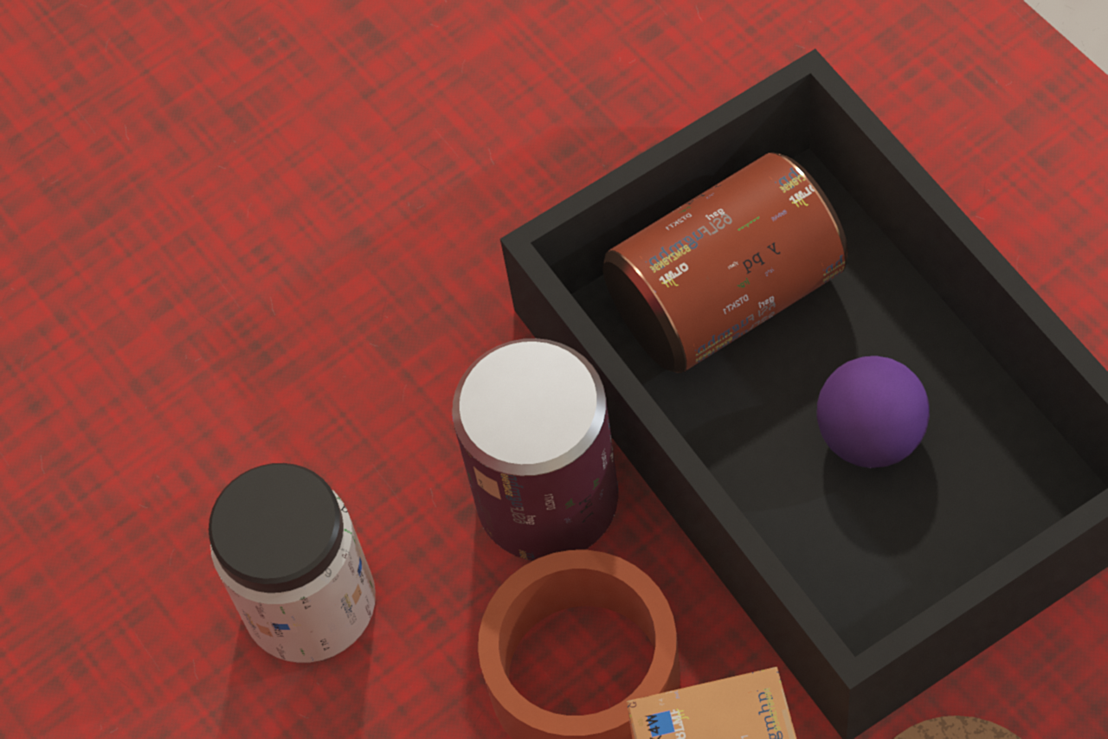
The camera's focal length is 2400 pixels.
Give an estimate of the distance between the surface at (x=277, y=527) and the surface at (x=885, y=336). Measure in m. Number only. 0.35
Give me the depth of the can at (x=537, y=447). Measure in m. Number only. 1.13
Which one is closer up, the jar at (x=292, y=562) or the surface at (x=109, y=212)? jar at (x=292, y=562)
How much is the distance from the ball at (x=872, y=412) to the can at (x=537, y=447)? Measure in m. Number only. 0.18
